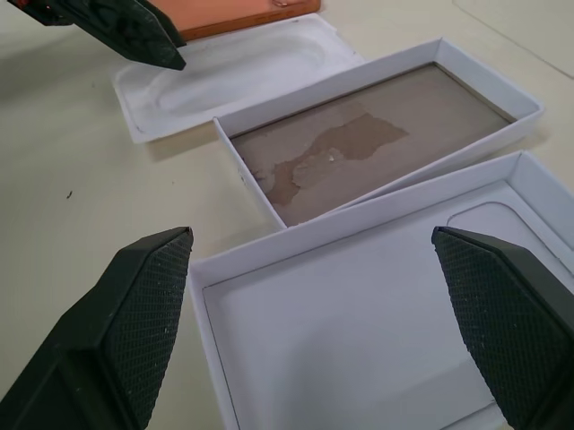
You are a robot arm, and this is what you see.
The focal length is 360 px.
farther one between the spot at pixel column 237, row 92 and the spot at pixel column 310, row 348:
spot at pixel column 237, row 92
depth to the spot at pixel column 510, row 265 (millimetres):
70
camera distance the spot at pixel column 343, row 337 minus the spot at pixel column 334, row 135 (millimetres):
-78
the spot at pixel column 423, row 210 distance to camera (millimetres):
205
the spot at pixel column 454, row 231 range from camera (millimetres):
93
